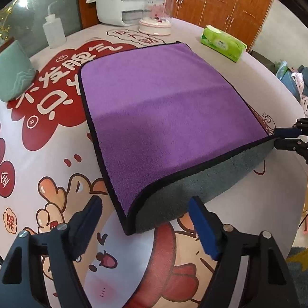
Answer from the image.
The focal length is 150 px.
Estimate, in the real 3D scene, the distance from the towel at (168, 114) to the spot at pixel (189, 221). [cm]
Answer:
~14.6 centimetres
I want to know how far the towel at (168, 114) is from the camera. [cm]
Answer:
I'd estimate 20.4 centimetres.
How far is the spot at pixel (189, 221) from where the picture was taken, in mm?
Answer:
153 millimetres or so.
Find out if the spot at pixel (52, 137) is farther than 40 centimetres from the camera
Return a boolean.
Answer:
false
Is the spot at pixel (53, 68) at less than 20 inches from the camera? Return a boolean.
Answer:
true
